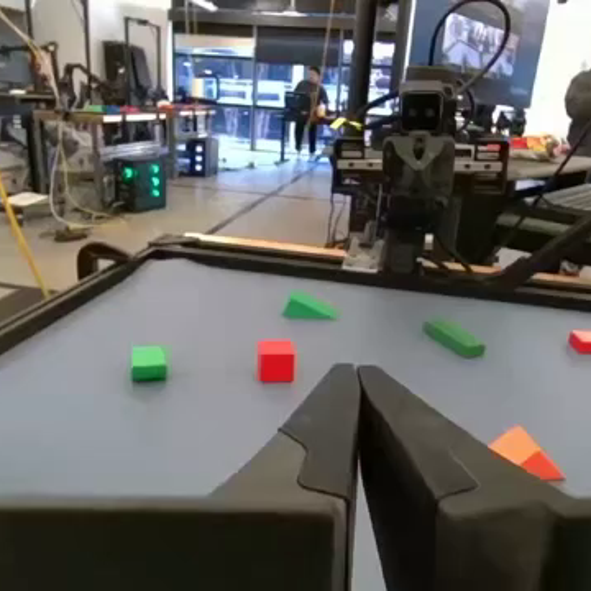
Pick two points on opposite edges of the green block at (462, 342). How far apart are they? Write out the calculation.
True size ≈ 7.0 cm
Edges: (428, 322), (481, 354)
Apparent size = √((481 - 428)² + (354 - 322)²) = 62 px
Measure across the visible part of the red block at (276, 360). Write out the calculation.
True size ≈ 3.7 cm
Edges: (276, 340), (276, 381)
Apparent size = 381 - 340 = 41 px
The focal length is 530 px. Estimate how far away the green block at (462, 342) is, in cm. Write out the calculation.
Distance from the camera = focal length · true size / apparent size = 530 · 7.0 / 62 = 59.8 cm
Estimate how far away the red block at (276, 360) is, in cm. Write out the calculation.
Distance from the camera = focal length · true size / apparent size = 530 · 3.7 / 41 = 47.8 cm
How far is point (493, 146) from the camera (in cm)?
55.5
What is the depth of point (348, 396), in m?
0.088
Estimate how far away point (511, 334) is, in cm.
62.4
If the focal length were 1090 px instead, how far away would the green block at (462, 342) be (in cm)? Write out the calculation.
Distance from the camera = focal length · true size / apparent size = 1090 · 7.0 / 62 = 123.1 cm
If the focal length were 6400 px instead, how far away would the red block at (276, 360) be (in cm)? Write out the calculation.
Distance from the camera = focal length · true size / apparent size = 6400 · 3.7 / 41 = 577.6 cm
